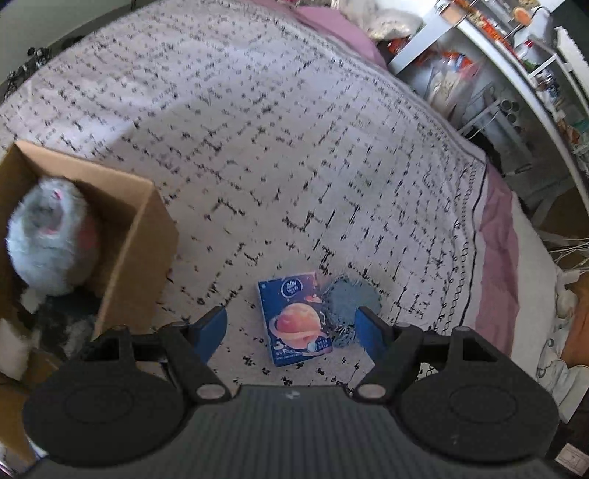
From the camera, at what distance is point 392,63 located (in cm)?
58.4

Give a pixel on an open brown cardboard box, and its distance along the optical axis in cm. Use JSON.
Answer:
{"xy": [140, 236], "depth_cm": 12.9}

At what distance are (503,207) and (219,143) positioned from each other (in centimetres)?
53.9

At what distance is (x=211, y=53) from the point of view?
31.8 cm

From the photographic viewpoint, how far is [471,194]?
1.388 feet

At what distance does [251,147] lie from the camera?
0.908ft

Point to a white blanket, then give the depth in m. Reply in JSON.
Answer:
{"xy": [276, 147], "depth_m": 0.287}

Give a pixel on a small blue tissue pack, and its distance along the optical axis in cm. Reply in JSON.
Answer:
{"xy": [295, 319], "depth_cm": 20.8}

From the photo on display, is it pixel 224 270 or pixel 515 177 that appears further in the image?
pixel 515 177

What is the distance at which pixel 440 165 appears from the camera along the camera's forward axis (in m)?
0.394

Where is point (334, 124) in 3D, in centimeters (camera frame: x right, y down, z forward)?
(5.6, -16.0, 33.3)

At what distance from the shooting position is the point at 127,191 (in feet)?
0.472

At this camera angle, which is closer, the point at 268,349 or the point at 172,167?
the point at 268,349

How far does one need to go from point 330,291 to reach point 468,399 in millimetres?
191

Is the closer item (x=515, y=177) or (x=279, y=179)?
(x=279, y=179)

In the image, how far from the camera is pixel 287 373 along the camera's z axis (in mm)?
214

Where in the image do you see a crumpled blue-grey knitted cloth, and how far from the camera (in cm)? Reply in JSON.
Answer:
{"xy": [348, 306], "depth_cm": 23.5}

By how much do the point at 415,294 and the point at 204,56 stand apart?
1.394 ft

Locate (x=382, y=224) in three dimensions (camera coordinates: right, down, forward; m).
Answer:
(0.103, -0.024, 0.299)

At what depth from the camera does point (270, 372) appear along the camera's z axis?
0.686 feet

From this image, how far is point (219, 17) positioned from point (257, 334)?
1.661ft
